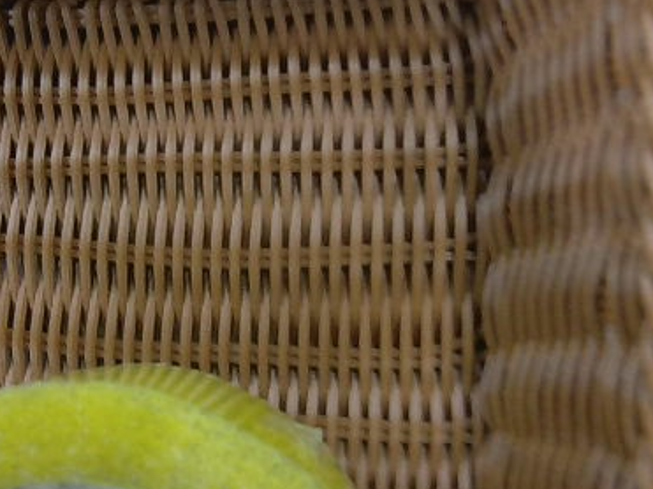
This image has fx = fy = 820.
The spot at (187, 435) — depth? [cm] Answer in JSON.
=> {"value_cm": 9.9}
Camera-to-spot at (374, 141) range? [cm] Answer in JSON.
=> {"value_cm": 21.8}
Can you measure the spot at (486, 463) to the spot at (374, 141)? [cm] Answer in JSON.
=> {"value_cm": 8.7}
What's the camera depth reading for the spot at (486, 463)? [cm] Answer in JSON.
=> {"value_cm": 20.6}
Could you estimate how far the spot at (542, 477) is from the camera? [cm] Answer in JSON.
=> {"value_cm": 17.9}
